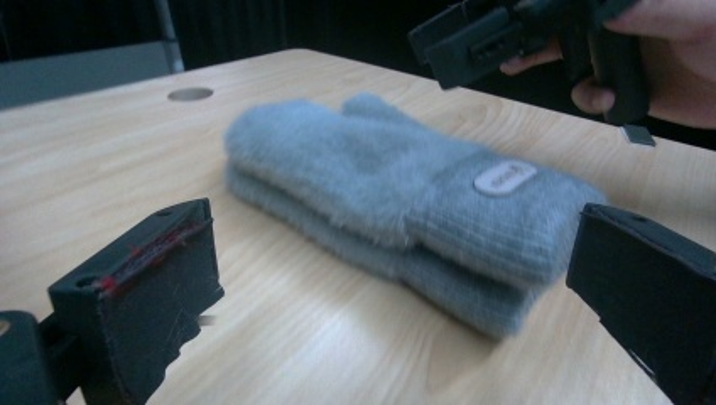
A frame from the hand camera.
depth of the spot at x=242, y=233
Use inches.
About 8.8 in
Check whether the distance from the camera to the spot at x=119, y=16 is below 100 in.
Yes
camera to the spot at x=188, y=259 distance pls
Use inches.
About 3.1 in
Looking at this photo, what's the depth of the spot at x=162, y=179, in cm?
About 27.2 cm
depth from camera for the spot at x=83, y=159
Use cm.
About 29.4 cm
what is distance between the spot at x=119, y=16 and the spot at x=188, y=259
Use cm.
About 180.3 cm
